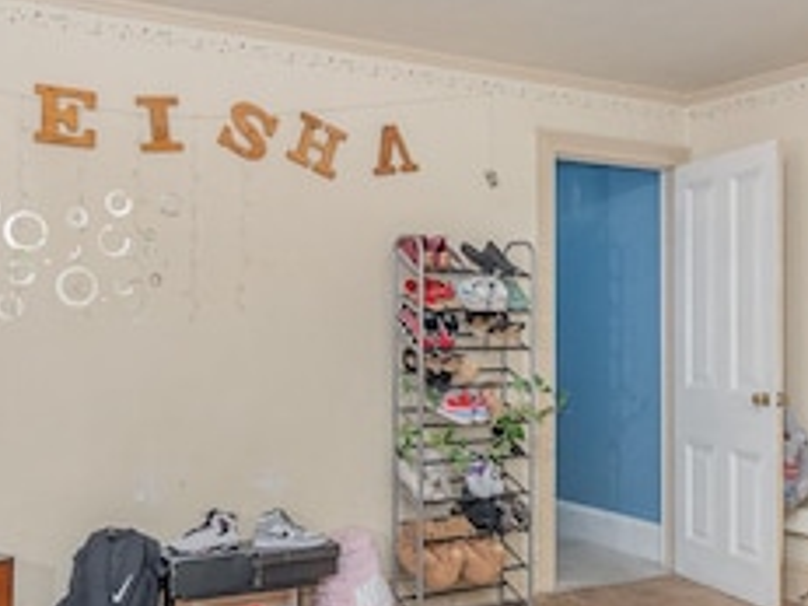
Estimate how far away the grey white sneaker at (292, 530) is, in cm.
368.9
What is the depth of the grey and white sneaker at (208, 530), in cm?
356.4
